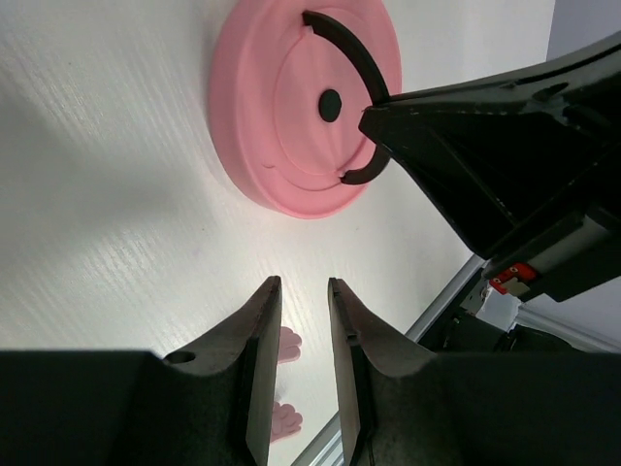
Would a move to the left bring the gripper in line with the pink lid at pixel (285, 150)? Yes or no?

Yes

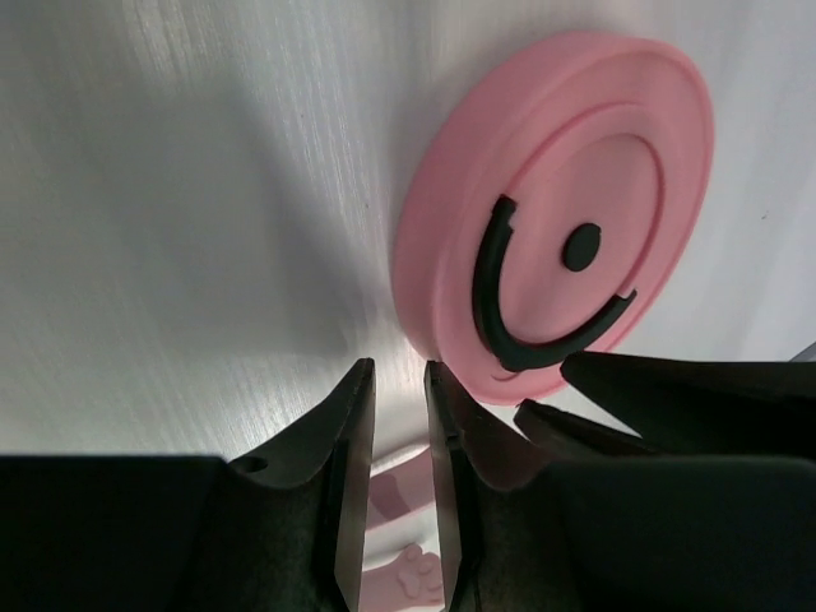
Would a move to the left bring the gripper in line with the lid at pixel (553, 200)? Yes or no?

No

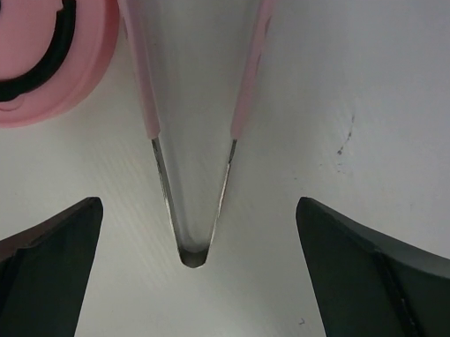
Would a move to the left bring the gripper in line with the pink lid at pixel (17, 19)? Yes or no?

Yes

